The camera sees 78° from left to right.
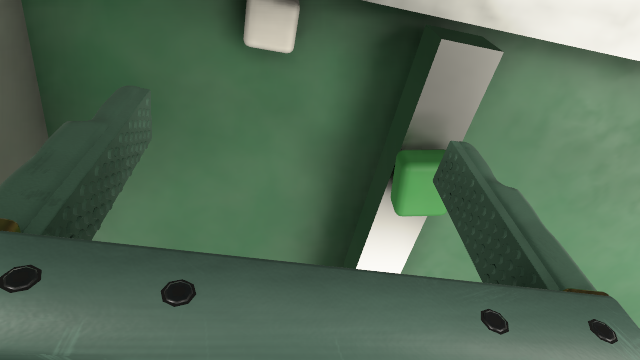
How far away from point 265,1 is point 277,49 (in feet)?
0.089

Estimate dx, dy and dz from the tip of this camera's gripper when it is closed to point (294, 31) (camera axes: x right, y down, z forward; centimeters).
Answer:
(-0.9, -7.1, 8.0)

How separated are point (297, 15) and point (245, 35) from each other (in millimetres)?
32

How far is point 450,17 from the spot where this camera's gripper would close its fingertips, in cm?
11.0

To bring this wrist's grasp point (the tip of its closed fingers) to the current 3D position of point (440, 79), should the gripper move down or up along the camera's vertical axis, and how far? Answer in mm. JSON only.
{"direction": "up", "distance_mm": 40}

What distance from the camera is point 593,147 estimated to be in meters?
0.313

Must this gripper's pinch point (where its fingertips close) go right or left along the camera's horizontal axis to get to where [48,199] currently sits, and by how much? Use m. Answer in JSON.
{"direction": "left", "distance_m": 0.052}

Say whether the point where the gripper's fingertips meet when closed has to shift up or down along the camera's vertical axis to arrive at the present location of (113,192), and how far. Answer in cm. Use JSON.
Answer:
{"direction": "down", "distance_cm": 1.9}

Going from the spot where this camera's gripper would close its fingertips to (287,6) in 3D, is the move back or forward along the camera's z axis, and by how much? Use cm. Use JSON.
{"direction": "forward", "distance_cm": 7.1}

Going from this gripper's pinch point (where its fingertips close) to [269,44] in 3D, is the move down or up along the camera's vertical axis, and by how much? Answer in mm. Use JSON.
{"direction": "up", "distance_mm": 64}

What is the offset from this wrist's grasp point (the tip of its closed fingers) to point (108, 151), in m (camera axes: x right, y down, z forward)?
(-0.050, 0.008, -0.046)

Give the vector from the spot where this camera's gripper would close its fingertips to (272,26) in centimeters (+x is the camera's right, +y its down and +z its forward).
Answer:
(-2.1, -7.2, 7.7)

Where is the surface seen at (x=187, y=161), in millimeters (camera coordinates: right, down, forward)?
(-100, -14, 300)

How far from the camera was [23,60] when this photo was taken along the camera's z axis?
0.793ft

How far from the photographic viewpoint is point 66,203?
0.086 metres

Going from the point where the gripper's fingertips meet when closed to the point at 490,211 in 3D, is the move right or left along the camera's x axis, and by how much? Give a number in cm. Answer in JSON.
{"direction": "right", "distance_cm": 5.8}

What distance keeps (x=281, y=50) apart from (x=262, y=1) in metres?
0.029

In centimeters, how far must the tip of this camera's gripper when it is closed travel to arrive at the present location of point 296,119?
13.7

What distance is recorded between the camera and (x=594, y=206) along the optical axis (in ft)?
1.144

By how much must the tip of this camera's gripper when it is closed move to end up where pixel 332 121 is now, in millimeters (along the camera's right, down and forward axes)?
(15, -27, 136)
